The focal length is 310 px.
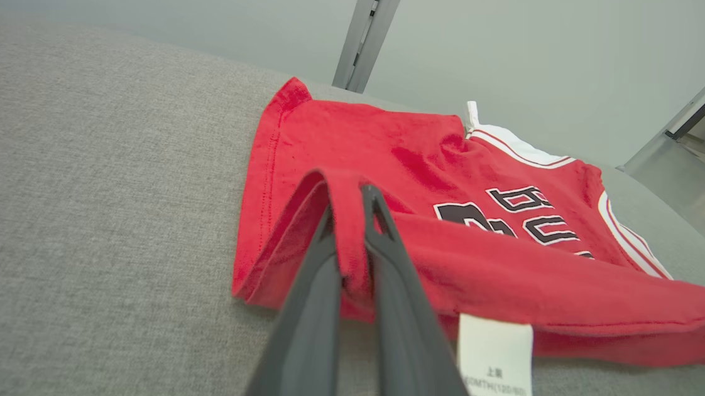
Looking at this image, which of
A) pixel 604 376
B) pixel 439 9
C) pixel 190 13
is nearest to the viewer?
pixel 604 376

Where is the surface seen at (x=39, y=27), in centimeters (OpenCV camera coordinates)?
(-29.7, -16.1, 25.7)

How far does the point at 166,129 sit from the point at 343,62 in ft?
1.619

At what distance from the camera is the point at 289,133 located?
24.8cm

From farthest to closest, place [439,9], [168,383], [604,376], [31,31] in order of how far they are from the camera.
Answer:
[439,9]
[31,31]
[604,376]
[168,383]

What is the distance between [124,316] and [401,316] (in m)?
0.129

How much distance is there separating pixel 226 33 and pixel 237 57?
47 mm

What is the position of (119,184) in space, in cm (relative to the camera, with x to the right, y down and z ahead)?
(-13.2, -0.7, 16.7)

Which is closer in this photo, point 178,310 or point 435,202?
point 178,310

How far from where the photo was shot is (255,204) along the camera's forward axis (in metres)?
0.183

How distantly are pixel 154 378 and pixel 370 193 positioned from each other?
0.114m

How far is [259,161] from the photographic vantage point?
0.679 ft

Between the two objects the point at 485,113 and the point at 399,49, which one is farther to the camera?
the point at 485,113

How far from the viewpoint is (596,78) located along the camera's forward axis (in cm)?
73.8

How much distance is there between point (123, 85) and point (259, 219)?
171 millimetres

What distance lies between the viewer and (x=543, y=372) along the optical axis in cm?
18.0

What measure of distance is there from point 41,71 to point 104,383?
0.786 feet

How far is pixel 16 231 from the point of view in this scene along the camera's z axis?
13.3 cm

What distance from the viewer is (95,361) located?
0.381 feet

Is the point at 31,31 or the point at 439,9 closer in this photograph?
the point at 31,31

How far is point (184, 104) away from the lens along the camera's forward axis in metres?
0.236

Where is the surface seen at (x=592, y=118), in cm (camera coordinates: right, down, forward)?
(66.8, -22.0, 83.2)

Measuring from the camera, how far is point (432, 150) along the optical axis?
0.277 meters
